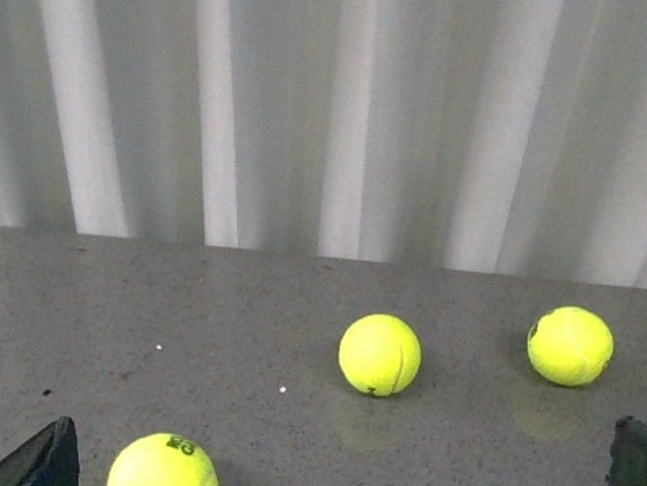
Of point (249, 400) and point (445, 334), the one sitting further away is point (445, 334).
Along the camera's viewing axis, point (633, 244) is twenty-nine inches out.
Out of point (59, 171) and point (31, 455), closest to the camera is point (31, 455).
